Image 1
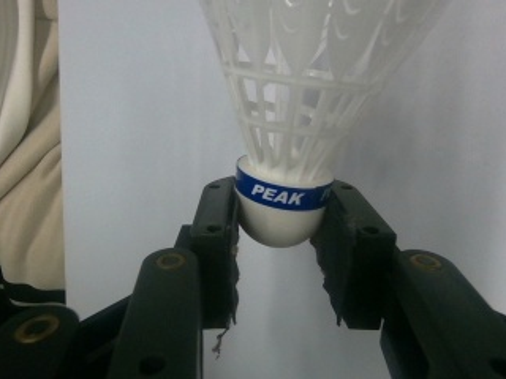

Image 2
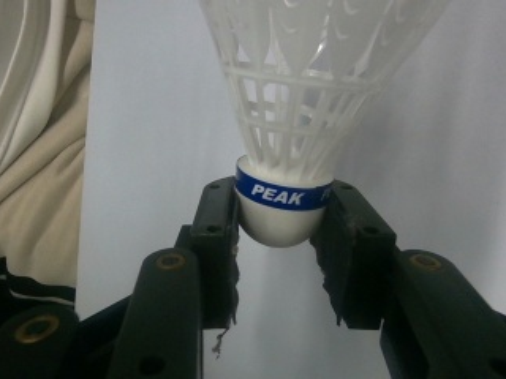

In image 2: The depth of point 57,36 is 21.0 cm.
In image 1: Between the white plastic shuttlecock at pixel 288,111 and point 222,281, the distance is 3.6 cm.
